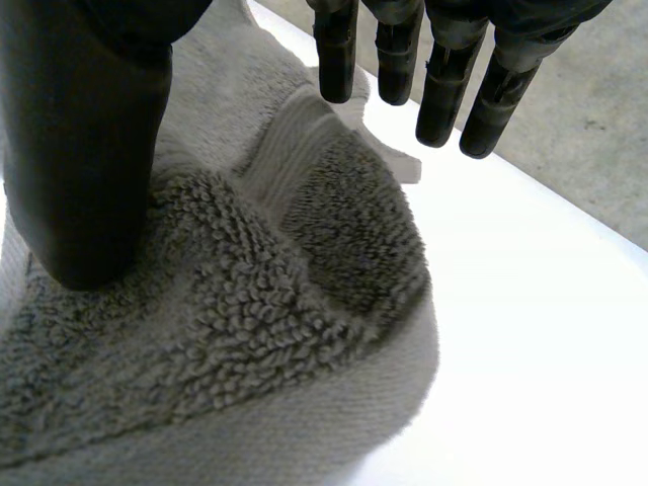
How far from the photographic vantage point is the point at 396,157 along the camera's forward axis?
29.3 centimetres

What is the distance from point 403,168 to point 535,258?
0.395ft

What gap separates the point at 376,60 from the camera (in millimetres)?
671

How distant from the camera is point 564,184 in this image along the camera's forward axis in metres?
0.628

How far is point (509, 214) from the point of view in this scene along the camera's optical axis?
0.361m

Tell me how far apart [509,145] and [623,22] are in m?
0.203

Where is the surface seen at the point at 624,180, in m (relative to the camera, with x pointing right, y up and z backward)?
(0.458, 0.089, -0.595)

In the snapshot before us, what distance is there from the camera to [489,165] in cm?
51.8

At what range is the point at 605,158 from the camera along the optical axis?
59.5 centimetres

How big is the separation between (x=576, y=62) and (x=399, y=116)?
301mm

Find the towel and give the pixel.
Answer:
(253,334)

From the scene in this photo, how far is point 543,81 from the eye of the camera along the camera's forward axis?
0.590 metres

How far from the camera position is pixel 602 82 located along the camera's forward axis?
564 mm

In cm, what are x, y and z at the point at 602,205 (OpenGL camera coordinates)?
(44.2, 5.4, -61.8)
